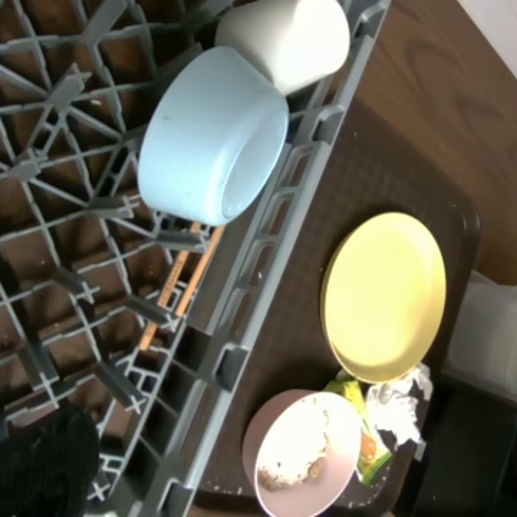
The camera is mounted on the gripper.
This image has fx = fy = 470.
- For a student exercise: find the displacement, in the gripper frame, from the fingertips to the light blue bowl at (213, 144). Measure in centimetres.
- Left: 5 centimetres, then up: 1 centimetre, then forward: 19 centimetres.
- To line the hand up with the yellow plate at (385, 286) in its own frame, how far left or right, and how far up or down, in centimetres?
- To center the yellow plate at (385, 286) on the tool axis, the gripper moves 9 centimetres right and 18 centimetres down.
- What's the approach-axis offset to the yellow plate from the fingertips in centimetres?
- 38 centimetres.
